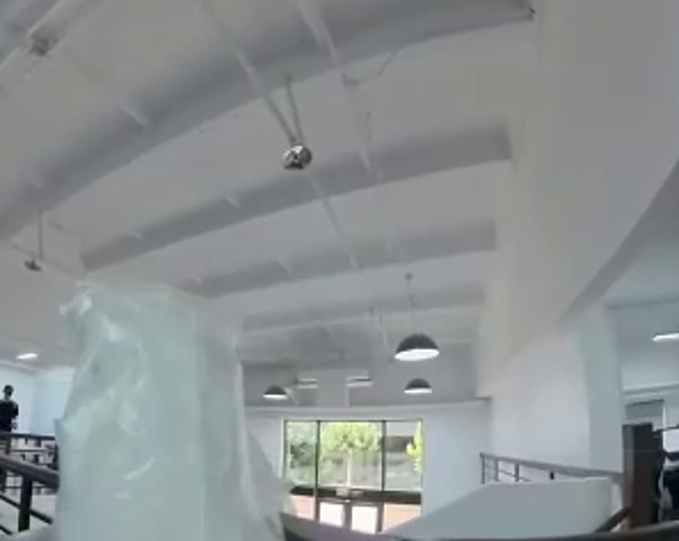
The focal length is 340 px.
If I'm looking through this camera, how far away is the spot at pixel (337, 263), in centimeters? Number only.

487.8

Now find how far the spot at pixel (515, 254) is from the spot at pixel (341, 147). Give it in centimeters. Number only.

225.4

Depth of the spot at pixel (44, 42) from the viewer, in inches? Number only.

56.8

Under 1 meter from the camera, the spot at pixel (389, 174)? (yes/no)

No

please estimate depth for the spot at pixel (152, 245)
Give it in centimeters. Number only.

385.9

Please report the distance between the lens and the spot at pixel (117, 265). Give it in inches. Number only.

167.4

